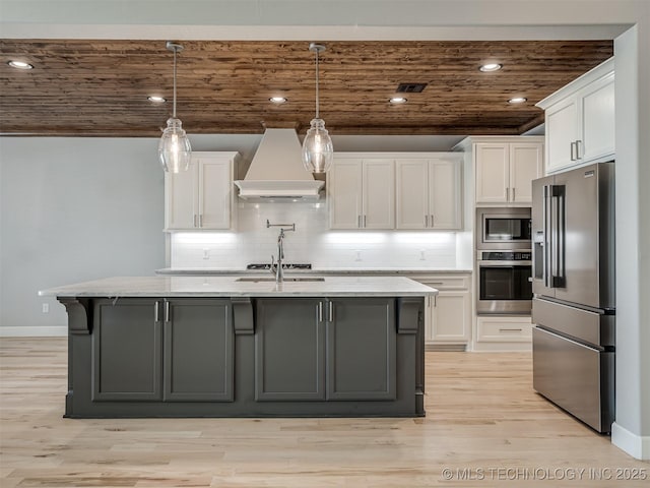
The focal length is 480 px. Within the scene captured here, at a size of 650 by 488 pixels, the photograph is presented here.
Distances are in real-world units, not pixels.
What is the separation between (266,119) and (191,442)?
3.80m

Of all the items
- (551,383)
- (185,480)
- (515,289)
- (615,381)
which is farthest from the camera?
(515,289)

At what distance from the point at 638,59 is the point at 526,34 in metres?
0.64

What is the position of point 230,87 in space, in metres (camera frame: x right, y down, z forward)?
(-0.89, -1.46, 4.51)

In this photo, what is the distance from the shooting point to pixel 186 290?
10.7ft

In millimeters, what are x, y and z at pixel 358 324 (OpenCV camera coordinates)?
(230, 563, 3355)

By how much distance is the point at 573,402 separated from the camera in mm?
3299

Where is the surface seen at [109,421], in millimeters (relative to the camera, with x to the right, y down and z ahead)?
(-1477, 1213, 3293)

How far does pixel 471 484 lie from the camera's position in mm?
2439

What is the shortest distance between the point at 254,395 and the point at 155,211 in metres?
3.63

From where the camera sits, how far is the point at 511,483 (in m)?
2.45

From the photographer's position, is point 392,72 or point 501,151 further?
point 501,151

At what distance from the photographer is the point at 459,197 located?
5.79m

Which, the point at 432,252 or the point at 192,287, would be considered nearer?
the point at 192,287

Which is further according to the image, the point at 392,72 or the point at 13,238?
the point at 13,238

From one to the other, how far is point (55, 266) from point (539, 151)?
613 centimetres

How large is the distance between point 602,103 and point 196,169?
4.22m

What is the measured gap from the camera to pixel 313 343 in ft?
11.0

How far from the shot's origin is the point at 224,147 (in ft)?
20.3

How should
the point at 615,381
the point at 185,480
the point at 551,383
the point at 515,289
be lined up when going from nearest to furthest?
the point at 185,480
the point at 615,381
the point at 551,383
the point at 515,289

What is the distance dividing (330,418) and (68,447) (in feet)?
5.38

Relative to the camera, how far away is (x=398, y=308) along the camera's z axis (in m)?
3.34

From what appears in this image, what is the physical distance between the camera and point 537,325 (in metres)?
3.86
